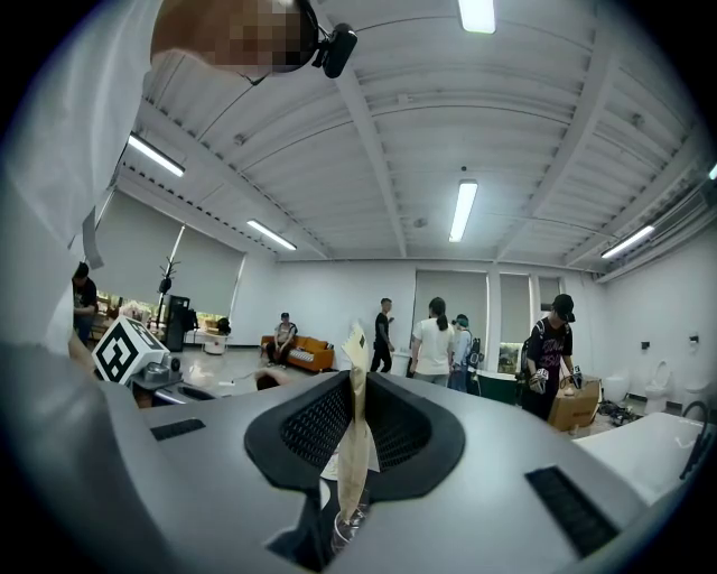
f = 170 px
Along the optical axis, what's the offset from the spot at pixel (435, 268) to the spot at pixel (297, 258)? I need it in feet. Answer in JSON. -> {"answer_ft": 3.4}
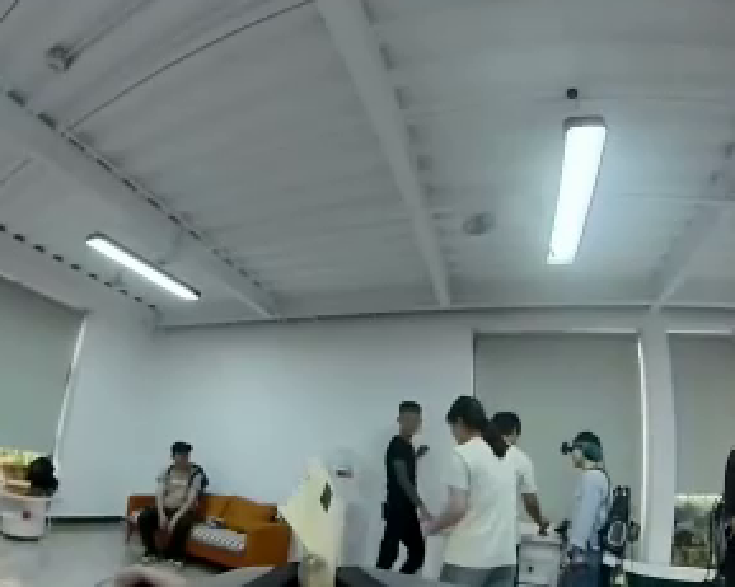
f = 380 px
Along the optical axis, what's the offset from the spot at pixel (36, 67) to the spot at pixel (428, 275)? I need it in feet. Answer in JSON. -> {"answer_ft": 6.8}
